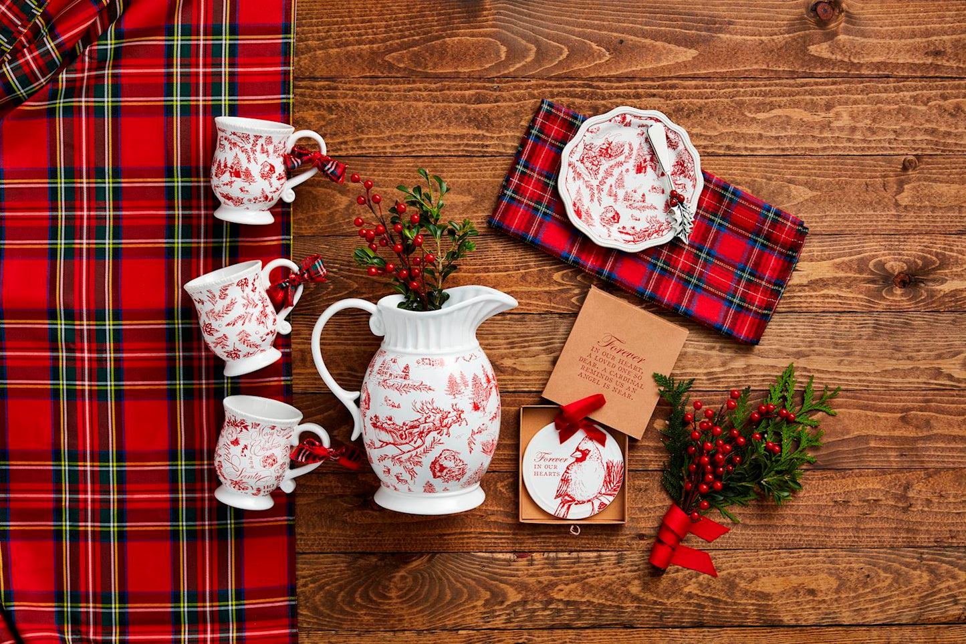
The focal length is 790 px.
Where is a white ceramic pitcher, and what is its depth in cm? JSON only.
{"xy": [426, 400], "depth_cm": 75.8}
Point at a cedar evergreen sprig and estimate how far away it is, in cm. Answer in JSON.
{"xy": [739, 444], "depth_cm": 86.6}
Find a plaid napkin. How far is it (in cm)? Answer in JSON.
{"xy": [672, 269], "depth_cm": 87.9}
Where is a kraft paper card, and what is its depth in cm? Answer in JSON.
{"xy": [616, 361], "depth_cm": 87.4}
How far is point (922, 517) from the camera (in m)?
0.901
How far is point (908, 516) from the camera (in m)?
0.900
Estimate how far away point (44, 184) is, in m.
0.862
